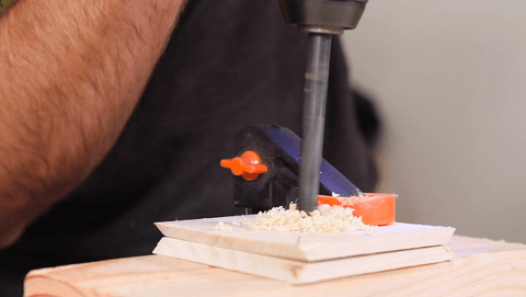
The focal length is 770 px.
From this vantage point, how far off is the metal drill shaft? Tell me briefly.
Roughly 36.0 centimeters.
How long is the wooden plank near <300, 267>? Answer in a sentence.
I'd put the wooden plank near <300, 267> at 13.2 centimeters.
How much is the width of the metal drill shaft? Tell me briefly.
Somewhere near 1.0 centimeters.
